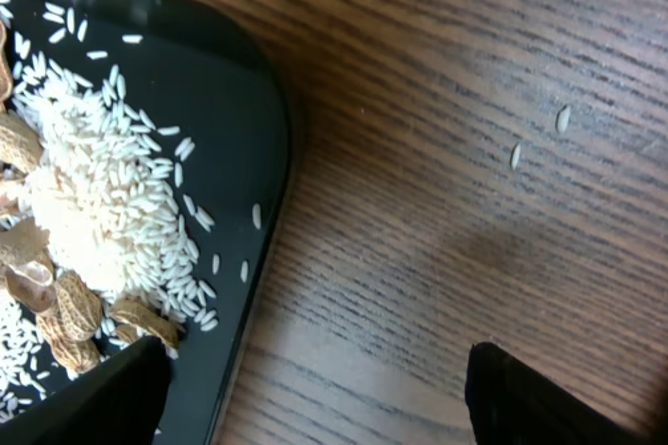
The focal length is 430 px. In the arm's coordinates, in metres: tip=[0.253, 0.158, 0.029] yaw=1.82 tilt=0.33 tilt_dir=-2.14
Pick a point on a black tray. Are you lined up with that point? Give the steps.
Black tray: at (201, 77)
Where the gripper would land: (344, 294)
Error right in the image ≈ -0.041 m
Error up in the image ≈ 0.063 m
Image right, in the arm's axes = (cos(yaw), sin(yaw)) = (cos(1.82), sin(1.82)) = (-0.247, 0.969)
Image up, in the arm's axes = (-sin(yaw), cos(yaw)) = (-0.969, -0.247)
Move = error right × image right + error up × image up = -0.041 × (-0.247, 0.969) + 0.063 × (-0.969, -0.247) = (-0.051, -0.055) m
New position = tip + move = (0.253, 0.158) + (-0.051, -0.055) = (0.202, 0.103) m
Distance to move = √((-0.051)² + (-0.055)²) = 0.075 m
Lined up (within 0.02 m)? 0.075 ≥ 0.02, so no
